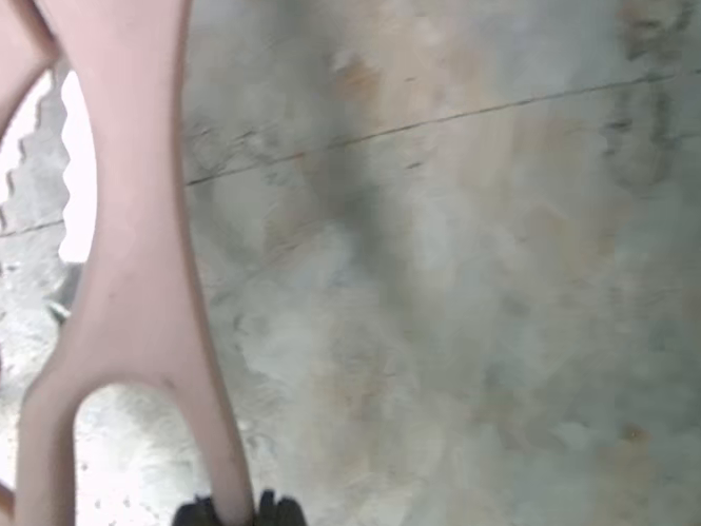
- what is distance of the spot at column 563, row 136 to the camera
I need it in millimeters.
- about 154 mm
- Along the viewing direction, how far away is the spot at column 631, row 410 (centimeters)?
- about 17.2 cm
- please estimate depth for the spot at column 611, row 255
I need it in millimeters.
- about 162 mm
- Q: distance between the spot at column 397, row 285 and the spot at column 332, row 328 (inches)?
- about 0.6 in
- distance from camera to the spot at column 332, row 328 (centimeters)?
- about 15.1 cm
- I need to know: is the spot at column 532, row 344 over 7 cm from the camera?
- yes
